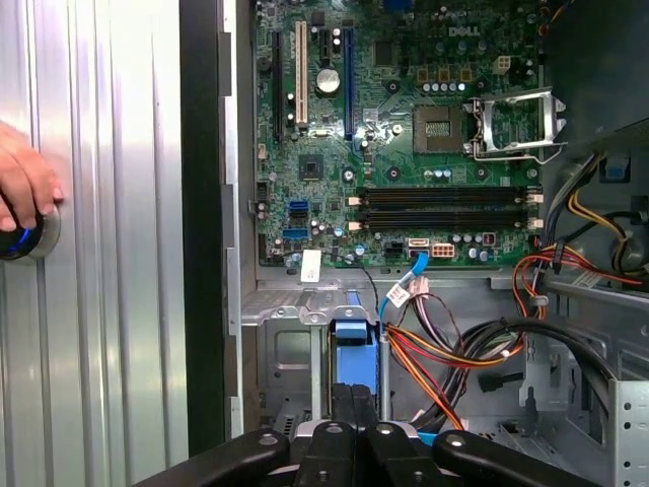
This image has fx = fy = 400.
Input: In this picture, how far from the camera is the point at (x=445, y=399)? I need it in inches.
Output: 11.6 inches.
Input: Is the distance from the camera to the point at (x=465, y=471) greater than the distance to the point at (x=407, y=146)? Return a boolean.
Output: False
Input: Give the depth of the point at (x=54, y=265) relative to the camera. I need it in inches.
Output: 14.9 inches.
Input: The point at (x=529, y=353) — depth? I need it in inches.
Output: 12.1 inches.
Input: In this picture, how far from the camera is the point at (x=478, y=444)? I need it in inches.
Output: 4.2 inches.
